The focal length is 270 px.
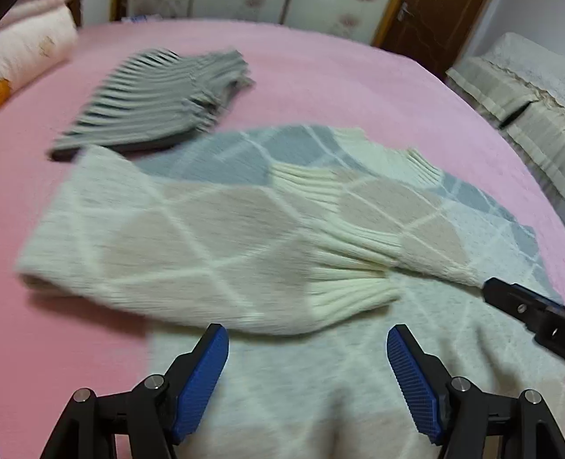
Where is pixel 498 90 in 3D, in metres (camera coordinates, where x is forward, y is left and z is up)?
(1.059, -1.217, 0.870)

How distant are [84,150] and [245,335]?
0.814ft

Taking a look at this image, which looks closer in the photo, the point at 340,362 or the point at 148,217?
the point at 340,362

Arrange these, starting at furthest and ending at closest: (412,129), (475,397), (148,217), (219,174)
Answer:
(412,129)
(219,174)
(148,217)
(475,397)

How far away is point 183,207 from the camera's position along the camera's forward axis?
0.188 metres

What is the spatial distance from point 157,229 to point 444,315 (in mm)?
224

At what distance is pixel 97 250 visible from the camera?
14.8 centimetres

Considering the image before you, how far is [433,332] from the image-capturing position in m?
0.170

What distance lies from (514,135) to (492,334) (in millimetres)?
1387

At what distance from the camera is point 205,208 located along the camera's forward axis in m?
0.188

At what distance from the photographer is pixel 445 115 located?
1.867ft

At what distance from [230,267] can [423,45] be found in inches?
119.16

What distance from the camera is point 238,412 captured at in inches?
4.70

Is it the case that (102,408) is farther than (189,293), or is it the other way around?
(189,293)

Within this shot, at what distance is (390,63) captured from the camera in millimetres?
910

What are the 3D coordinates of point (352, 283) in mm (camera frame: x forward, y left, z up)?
(178, -48, -36)

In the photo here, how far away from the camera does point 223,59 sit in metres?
0.350

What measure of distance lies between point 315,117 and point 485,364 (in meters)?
0.363

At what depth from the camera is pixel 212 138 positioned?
0.832ft

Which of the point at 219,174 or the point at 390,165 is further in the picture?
the point at 390,165

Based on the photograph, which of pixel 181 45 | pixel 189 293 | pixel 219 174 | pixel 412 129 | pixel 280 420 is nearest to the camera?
pixel 280 420

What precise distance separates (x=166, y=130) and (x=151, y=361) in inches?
8.05

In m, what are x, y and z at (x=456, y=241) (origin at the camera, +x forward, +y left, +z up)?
(0.230, -0.171, -0.008)
